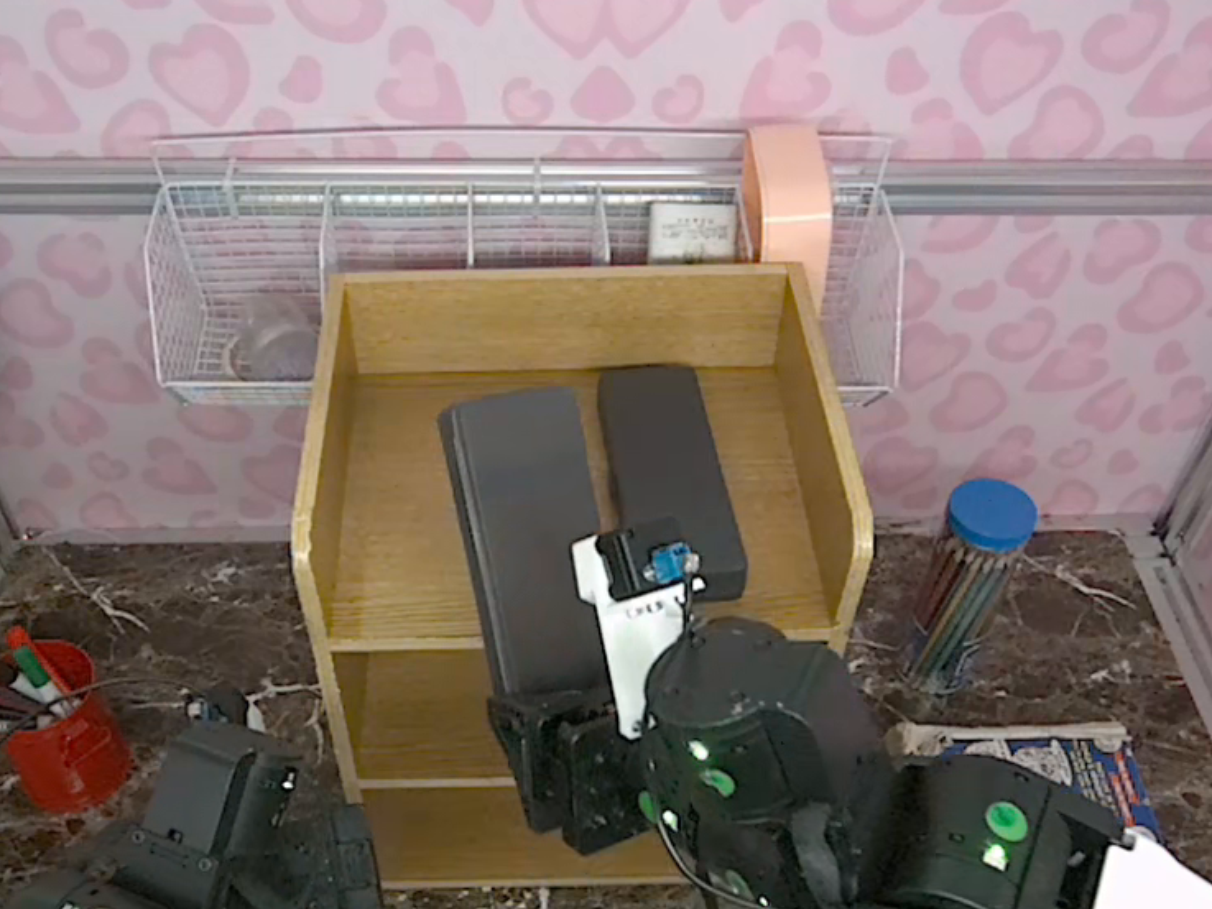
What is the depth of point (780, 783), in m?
0.446
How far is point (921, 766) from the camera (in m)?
0.485
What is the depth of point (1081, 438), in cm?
119.9
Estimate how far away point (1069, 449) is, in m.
1.210
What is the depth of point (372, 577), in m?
0.766
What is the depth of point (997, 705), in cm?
110.2
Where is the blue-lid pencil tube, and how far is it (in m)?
(992, 521), 0.964 m
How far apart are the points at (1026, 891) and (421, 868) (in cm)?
61.3
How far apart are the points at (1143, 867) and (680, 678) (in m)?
0.179
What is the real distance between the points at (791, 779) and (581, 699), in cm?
13.2
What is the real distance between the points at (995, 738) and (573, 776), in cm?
62.4
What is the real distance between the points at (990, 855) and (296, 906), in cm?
40.0
